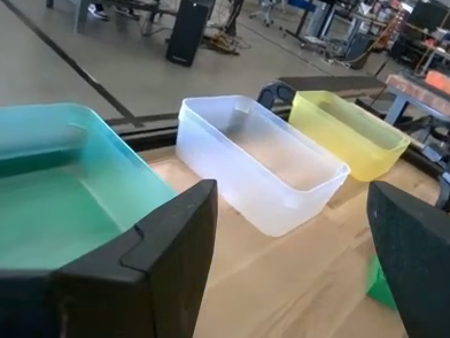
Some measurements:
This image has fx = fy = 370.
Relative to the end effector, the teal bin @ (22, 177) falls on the left.
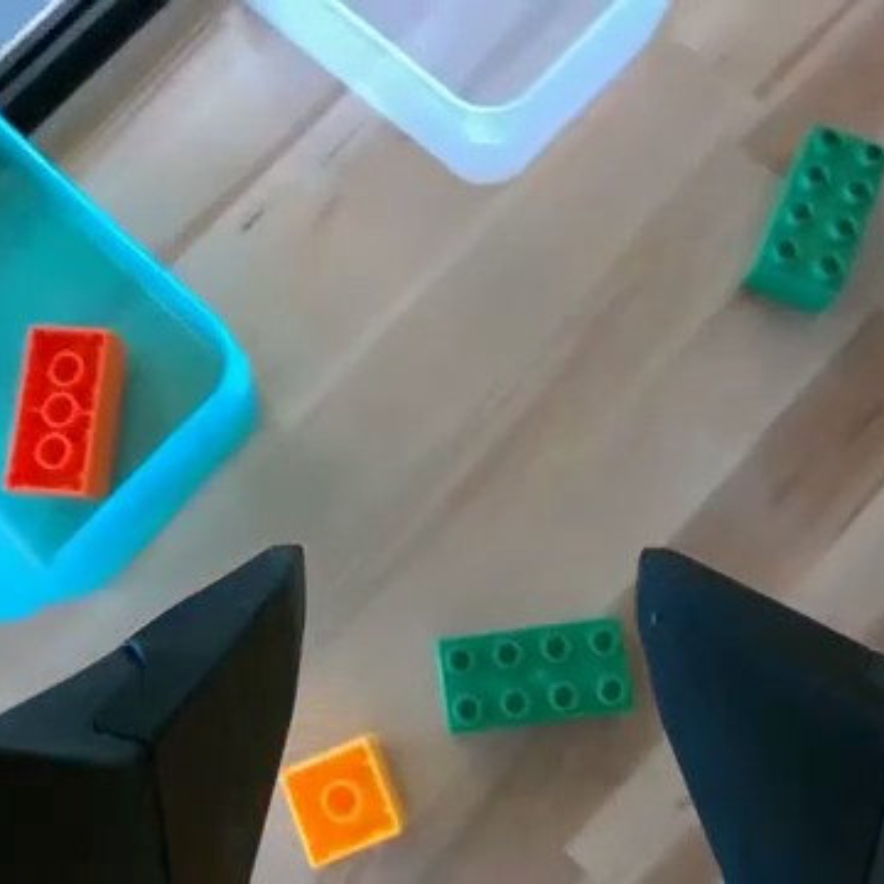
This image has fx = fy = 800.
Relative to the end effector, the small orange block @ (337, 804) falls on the left.
